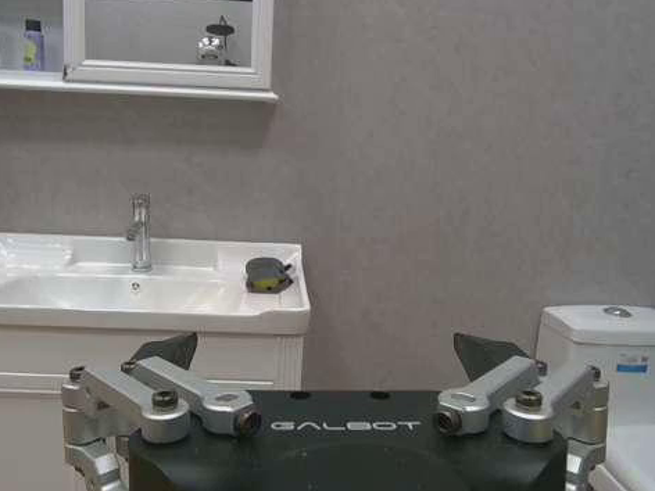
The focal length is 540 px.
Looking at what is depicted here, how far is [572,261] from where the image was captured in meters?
1.54

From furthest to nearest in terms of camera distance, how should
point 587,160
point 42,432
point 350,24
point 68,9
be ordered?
1. point 587,160
2. point 350,24
3. point 68,9
4. point 42,432

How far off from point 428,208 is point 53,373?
982 mm

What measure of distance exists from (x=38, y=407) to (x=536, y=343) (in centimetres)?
125.9

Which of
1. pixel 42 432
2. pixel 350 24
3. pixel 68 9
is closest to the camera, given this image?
pixel 42 432

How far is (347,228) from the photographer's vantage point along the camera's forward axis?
146.8cm

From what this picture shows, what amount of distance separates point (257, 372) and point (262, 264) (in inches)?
13.49

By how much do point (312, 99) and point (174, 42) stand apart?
0.37 metres

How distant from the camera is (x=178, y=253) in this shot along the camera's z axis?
4.604ft

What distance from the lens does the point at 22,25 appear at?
1.28m

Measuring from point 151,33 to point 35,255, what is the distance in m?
0.63

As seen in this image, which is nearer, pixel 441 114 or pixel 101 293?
pixel 101 293

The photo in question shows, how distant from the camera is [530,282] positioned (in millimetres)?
1544

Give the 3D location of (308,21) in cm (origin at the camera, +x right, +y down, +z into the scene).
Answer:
(-4.8, -57.2, 134.9)

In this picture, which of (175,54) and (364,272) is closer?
(175,54)

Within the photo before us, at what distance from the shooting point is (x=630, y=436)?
134.1cm

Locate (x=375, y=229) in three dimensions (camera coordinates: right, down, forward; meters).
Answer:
(0.128, -0.044, 1.476)

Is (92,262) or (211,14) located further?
(92,262)

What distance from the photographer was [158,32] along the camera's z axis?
125.2 centimetres

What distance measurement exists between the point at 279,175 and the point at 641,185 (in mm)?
996

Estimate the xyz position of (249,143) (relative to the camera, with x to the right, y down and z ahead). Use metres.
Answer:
(-0.206, -0.267, 1.396)

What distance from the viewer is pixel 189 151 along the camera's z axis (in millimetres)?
1383

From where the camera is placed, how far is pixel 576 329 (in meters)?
1.40
